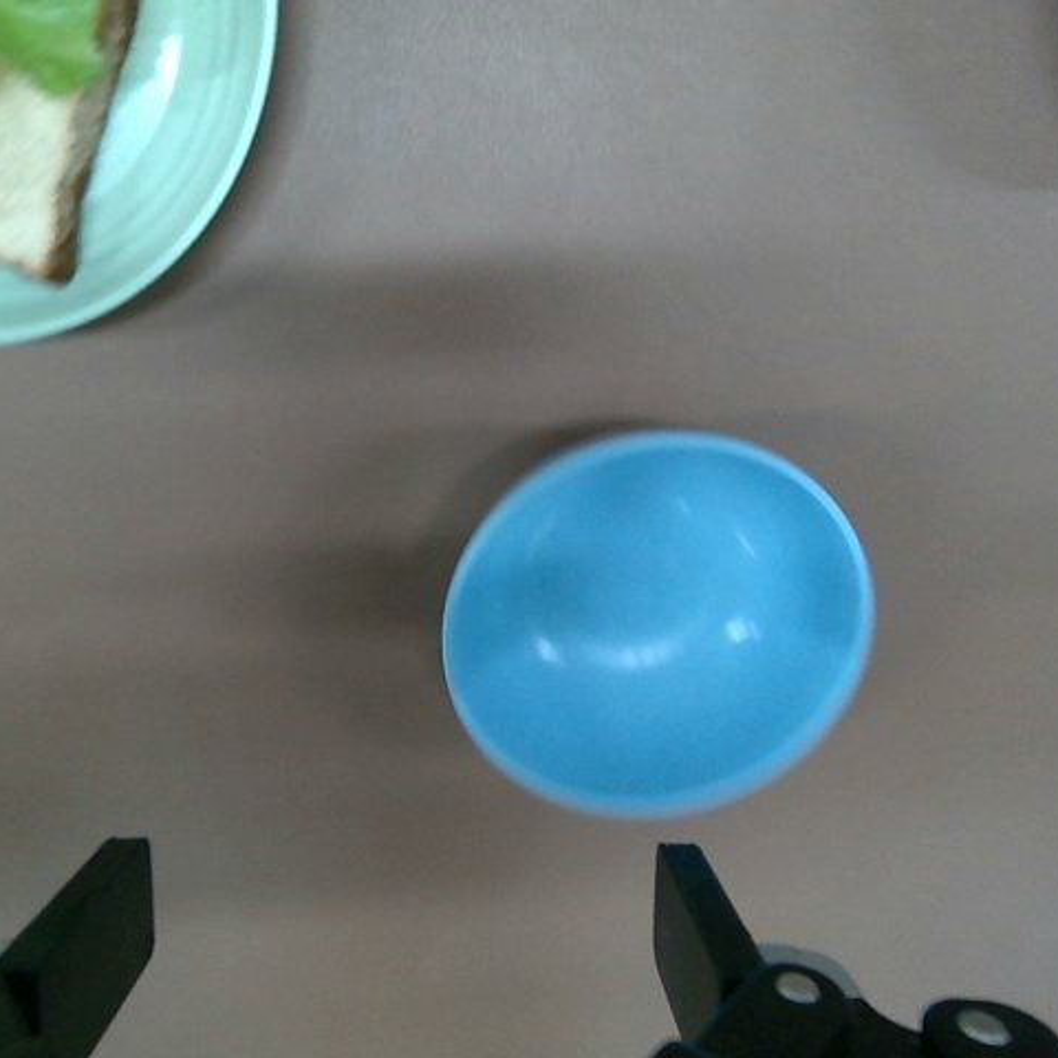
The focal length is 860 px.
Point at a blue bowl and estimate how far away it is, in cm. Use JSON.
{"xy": [662, 600], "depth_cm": 30.5}
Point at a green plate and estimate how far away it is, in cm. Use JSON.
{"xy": [192, 93], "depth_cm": 24.4}
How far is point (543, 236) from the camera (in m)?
0.27
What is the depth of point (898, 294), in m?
0.28
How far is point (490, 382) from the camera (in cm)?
28.8
